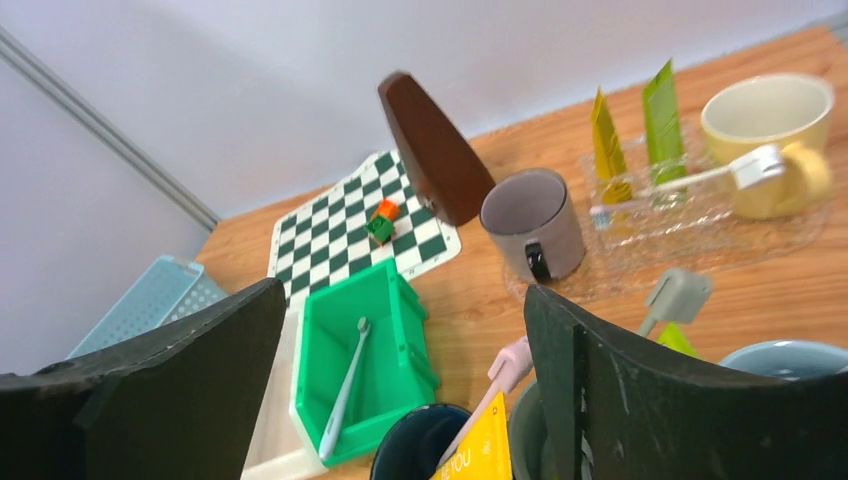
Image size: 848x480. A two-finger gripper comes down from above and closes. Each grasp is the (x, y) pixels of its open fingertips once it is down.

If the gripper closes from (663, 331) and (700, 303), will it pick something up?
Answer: No

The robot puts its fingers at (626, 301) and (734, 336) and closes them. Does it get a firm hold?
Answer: Yes

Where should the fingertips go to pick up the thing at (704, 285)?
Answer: [[630, 303], [727, 336]]

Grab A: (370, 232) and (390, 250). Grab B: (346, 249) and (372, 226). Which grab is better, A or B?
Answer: A

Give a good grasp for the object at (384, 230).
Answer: [[372, 248], [399, 223]]

